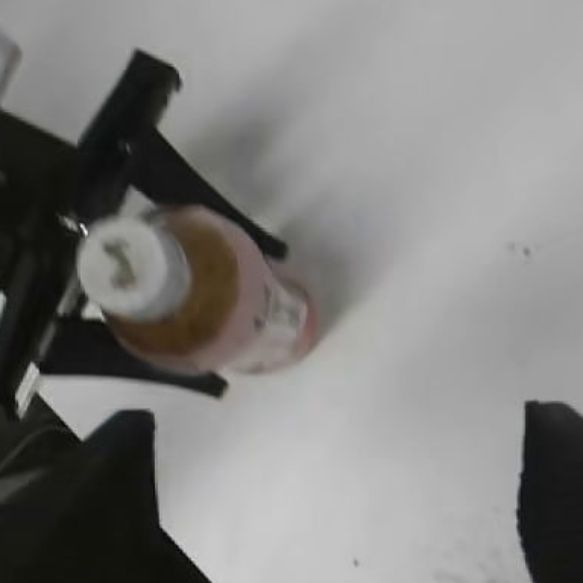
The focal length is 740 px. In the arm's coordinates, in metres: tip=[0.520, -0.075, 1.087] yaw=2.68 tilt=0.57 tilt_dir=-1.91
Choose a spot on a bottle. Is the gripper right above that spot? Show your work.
Bottle: at (211, 295)
Spot straight below the gripper: (374, 425)
Offset right in the picture ≈ -0.054 m
Offset up in the picture ≈ 0.049 m
Picture right, in the arm's axes = (cos(yaw), sin(yaw)) = (cos(2.68), sin(2.68)) = (-0.895, 0.445)
Picture up, in the arm's axes = (-sin(yaw), cos(yaw)) = (-0.445, -0.895)
Move = offset right * picture right + offset up * picture up = -0.054 * (-0.895, 0.445) + 0.049 * (-0.445, -0.895) = (0.027, -0.068) m
Target = tip + move = (0.520, -0.075) + (0.027, -0.068) = (0.547, -0.143) m
Length of the move = sqrt(0.027^2 + (-0.068)^2) = 0.073 m
Lined up (within 0.02 m)? 0.073 >= 0.02, so no
